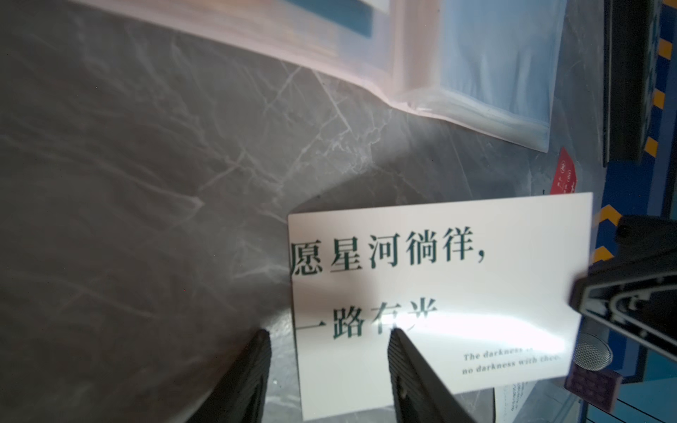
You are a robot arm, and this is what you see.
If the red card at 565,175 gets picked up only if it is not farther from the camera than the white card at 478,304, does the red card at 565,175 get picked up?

No

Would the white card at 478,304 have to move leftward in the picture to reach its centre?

Yes

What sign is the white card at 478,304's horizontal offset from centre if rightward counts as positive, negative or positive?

Positive

